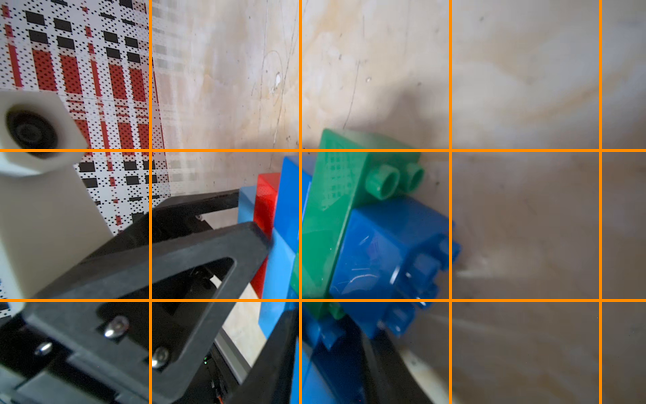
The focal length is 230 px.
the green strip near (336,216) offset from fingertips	Right by 3 mm, up by 52 mm, back by 1 mm.
